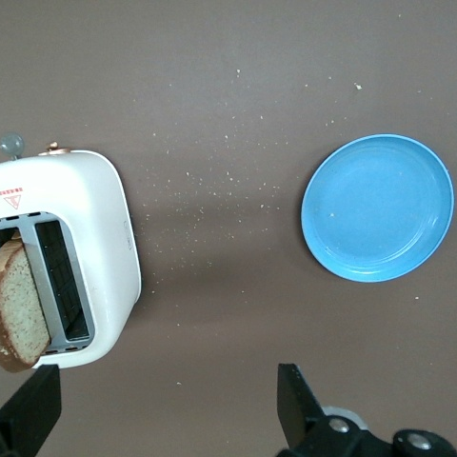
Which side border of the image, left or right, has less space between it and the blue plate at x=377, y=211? right
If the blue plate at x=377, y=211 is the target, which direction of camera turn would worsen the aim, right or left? left
